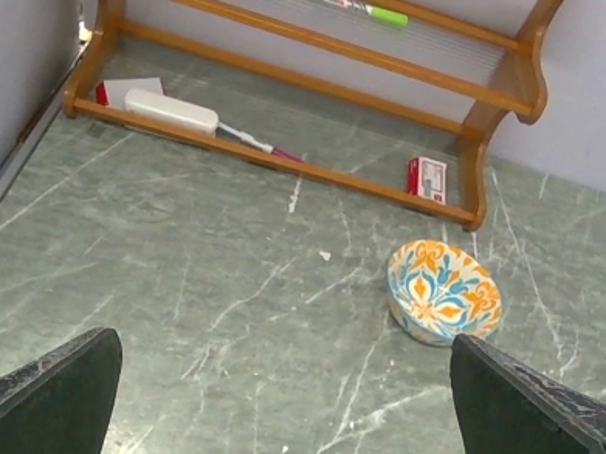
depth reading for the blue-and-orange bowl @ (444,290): 63.9cm
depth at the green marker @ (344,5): 69.4cm
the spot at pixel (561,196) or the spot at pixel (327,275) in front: the spot at pixel (327,275)
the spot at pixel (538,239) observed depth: 76.9cm
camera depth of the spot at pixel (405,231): 70.8cm
